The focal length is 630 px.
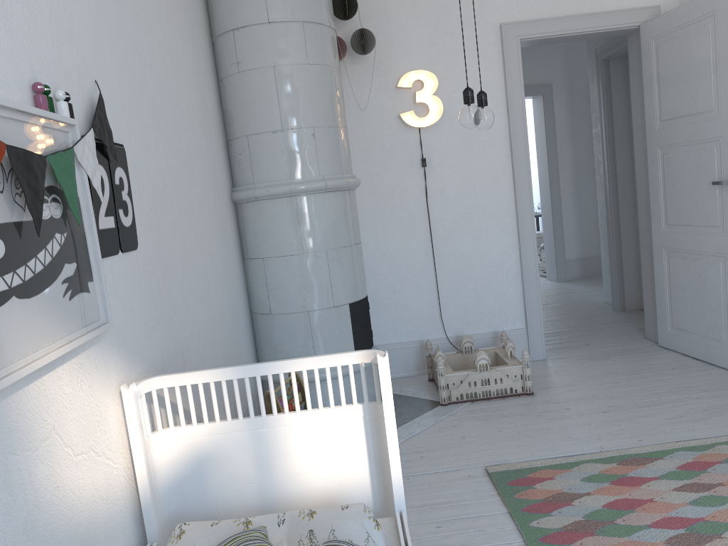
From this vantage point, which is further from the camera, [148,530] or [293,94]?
[293,94]

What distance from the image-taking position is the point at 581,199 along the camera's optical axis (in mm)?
7117

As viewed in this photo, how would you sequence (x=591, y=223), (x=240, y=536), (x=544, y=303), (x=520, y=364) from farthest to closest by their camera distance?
1. (x=591, y=223)
2. (x=544, y=303)
3. (x=520, y=364)
4. (x=240, y=536)

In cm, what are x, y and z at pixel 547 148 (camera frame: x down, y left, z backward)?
(-141, -200, -690)

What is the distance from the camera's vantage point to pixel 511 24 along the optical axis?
3.91 metres

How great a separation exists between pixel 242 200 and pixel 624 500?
2351 mm

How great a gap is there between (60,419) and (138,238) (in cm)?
73

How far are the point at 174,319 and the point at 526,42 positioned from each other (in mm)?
2994

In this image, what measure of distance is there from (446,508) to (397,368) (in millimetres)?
1800

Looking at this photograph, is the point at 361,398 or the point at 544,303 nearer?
the point at 361,398

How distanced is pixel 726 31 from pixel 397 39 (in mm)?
1812

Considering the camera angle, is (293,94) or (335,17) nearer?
(293,94)

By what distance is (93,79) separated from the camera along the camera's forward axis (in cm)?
167

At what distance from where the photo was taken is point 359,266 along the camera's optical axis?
3644 millimetres

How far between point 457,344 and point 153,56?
2.66m

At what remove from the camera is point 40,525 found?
1148 mm

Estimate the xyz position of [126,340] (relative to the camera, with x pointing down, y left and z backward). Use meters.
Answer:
(0.17, 0.63, -1.69)

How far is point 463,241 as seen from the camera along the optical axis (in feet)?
13.5

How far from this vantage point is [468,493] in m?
2.51

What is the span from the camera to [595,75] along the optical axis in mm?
5356

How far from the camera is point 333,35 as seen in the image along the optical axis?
3506 millimetres

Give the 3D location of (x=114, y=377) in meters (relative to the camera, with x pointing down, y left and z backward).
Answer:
(0.25, 0.62, -1.57)

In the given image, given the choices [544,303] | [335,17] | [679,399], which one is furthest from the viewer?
[544,303]
